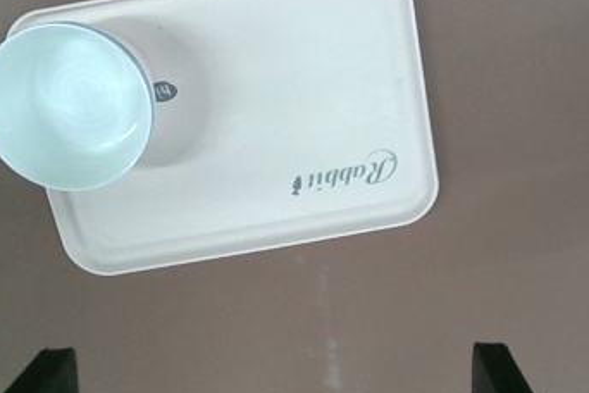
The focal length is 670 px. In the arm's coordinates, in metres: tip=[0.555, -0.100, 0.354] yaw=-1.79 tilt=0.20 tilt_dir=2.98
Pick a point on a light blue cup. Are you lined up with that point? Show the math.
Light blue cup: pixel (64, 93)
Going straight down, the gripper lands at: (300, 54)
Offset right in the picture: about -0.176 m
Offset up in the picture: about -0.022 m
Picture right, in the arm's axes = (cos(yaw), sin(yaw)) = (cos(-1.79), sin(-1.79)) = (-0.217, -0.976)
Picture up, in the arm's axes = (-sin(yaw), cos(yaw)) = (0.976, -0.217)
Move = offset right * picture right + offset up * picture up = -0.176 * (-0.217, -0.976) + (-0.022) * (0.976, -0.217) = (0.017, 0.177) m
Target = tip + move = (0.555, -0.100) + (0.017, 0.177) = (0.572, 0.077) m
Length of the move = sqrt(0.017^2 + 0.177^2) = 0.178 m
Lined up (within 0.02 m)? 0.178 >= 0.02, so no
